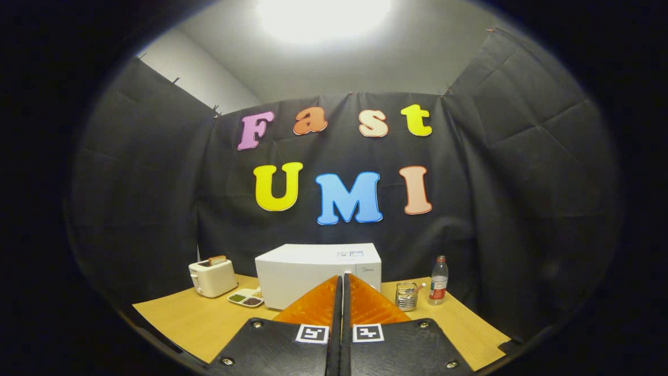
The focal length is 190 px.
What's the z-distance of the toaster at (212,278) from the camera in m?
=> 0.541
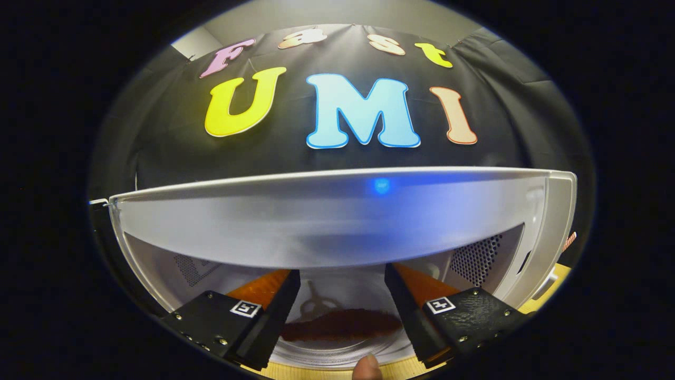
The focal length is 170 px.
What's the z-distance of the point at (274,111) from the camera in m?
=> 0.414
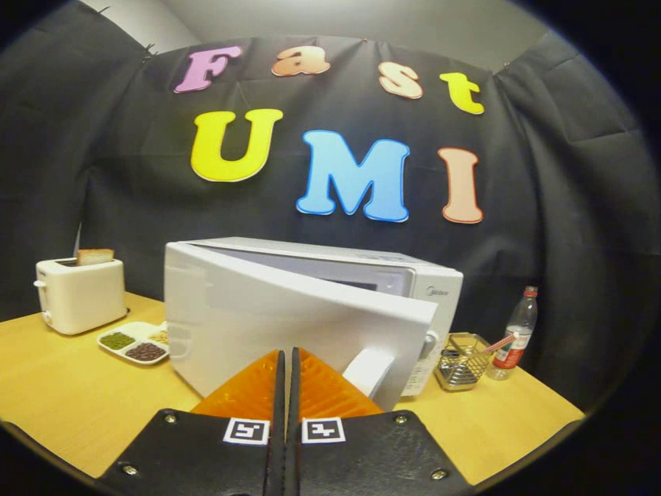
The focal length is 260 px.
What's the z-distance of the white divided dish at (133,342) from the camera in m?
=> 0.341
